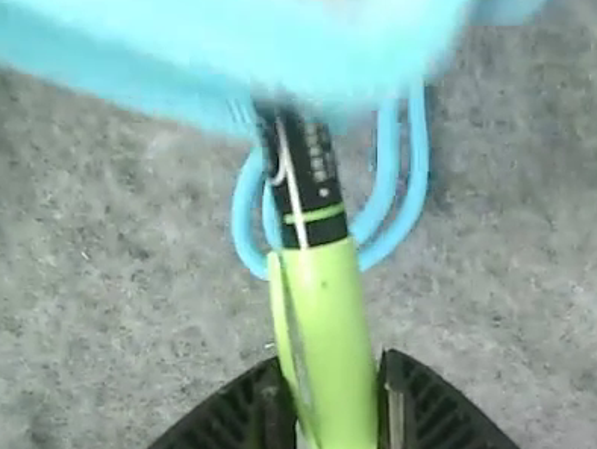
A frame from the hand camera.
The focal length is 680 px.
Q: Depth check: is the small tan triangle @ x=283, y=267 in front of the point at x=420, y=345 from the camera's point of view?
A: Can't see any small tan triangle
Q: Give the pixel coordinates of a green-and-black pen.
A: x=317, y=335
